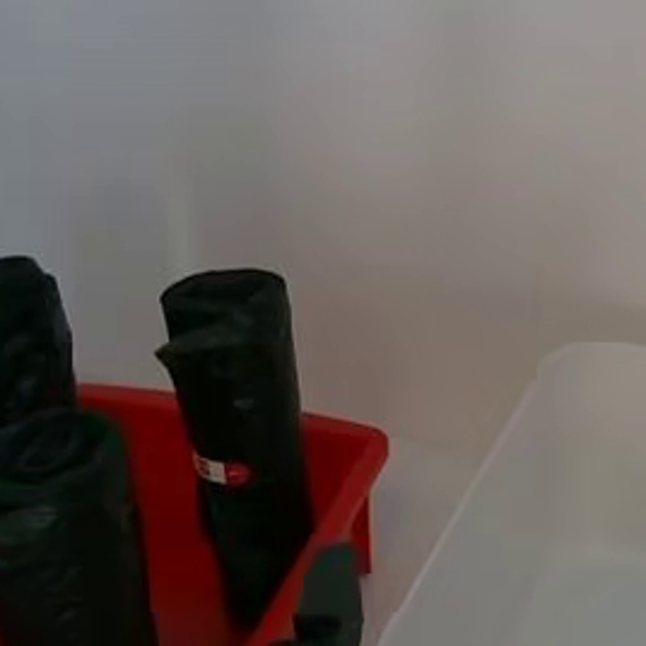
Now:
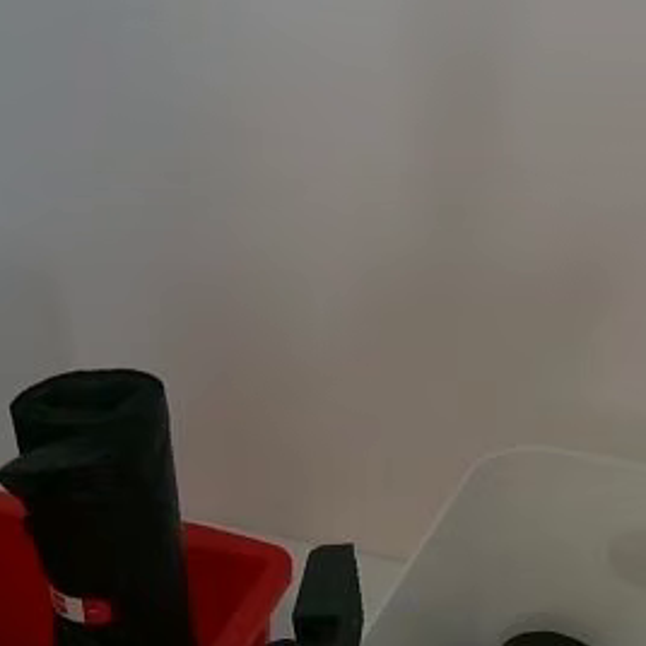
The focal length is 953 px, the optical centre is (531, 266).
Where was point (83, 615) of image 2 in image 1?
[224, 477]
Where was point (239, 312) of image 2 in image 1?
[329, 232]
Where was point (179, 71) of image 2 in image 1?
[274, 13]
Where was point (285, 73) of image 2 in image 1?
[370, 13]
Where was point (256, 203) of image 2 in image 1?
[344, 132]
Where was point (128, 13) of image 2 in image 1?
out of view
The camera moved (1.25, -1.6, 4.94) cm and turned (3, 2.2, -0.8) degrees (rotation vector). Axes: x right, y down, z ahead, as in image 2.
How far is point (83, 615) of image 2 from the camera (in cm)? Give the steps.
In image 1: (224, 477)
Lens distortion: small
Without the rotation = (224, 477) rotated by (-3, -2.2, 0.8) degrees = (175, 529)
Disparity in x = 175 - 83 = 92 px
Pixels from centre = 175 - 531 = -356 px
Depth = (focal length · move right - pixels from centre · move ahead) / disparity = (953 · 1.25 - (-356) · 4.94) / 92 = (1191.25 - (-1758.64)) / 92 = 2949.89 / 92 = 32.1 cm
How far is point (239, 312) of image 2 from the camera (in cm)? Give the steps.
In image 1: (329, 232)
Lens distortion: small
Without the rotation = (329, 232) rotated by (-3, -2.2, 0.8) degrees = (291, 279)
Disparity in x = 291 - 239 = 52 px
Pixels from centre = 291 - 531 = -240 px
Depth = (focal length · move right - pixels from centre · move ahead) / disparity = (953 · 1.25 - (-240) · 4.94) / 52 = (1191.25 - (-1185.6)) / 52 = 2376.85 / 52 = 45.7 cm
